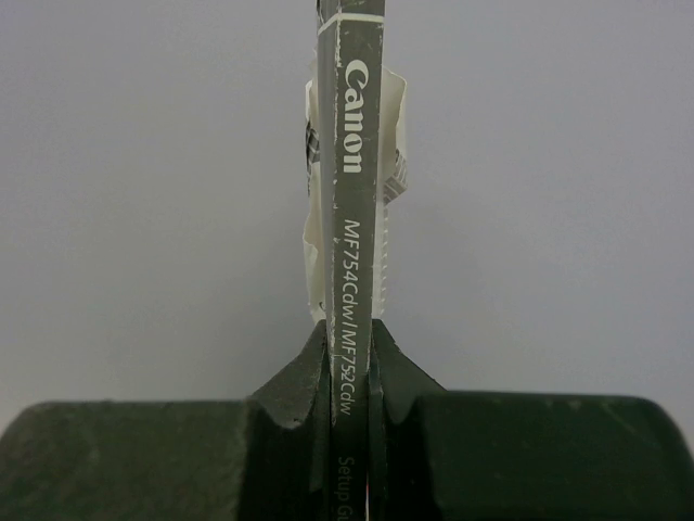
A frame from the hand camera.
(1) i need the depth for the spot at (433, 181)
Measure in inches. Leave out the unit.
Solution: 12.3
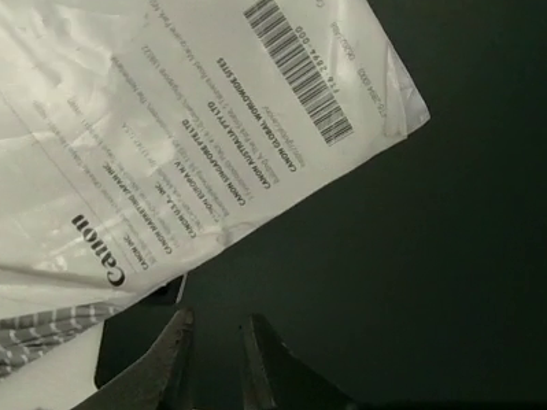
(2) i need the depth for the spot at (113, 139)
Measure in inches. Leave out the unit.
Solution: 7.5
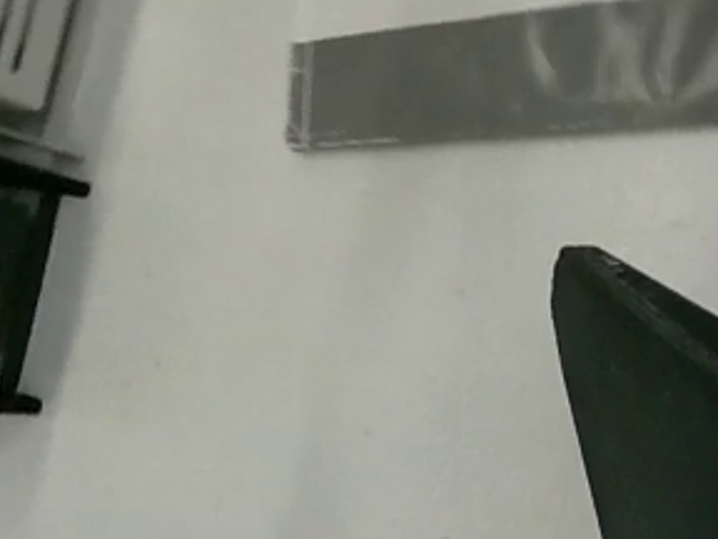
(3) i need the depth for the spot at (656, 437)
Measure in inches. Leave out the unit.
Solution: 4.4
